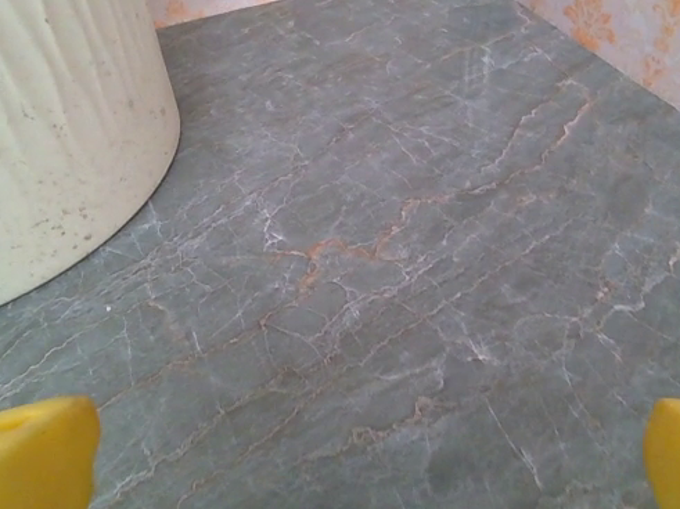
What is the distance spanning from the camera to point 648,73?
14.27 inches

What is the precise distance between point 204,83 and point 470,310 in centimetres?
22.8

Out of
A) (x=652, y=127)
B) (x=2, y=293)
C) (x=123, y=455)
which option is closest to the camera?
(x=123, y=455)

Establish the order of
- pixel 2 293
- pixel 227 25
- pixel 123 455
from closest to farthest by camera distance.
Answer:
pixel 123 455
pixel 2 293
pixel 227 25

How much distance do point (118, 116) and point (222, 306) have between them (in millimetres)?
92

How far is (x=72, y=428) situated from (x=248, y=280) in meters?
0.140

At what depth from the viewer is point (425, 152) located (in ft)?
0.889

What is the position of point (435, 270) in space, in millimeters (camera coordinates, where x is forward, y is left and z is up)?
(221, -39, -6)

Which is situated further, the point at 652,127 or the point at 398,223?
the point at 652,127

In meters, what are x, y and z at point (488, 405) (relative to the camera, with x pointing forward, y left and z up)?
(0.181, -0.050, -0.051)

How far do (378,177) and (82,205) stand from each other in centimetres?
13.1

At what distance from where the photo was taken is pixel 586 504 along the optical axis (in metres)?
0.158

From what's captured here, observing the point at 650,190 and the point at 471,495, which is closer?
the point at 471,495

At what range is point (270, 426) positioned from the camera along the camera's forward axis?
18.6 centimetres

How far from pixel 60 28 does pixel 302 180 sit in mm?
119

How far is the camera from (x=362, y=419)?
184 millimetres

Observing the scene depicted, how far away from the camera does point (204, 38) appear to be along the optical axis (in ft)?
1.246

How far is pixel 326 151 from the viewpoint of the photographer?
11.02 inches

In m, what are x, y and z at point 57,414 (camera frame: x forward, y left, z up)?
(0.087, 0.044, -0.025)

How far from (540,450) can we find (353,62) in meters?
0.254

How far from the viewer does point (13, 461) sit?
3.04 inches

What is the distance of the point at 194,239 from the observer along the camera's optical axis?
0.248 metres

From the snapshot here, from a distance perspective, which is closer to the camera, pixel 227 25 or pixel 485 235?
pixel 485 235
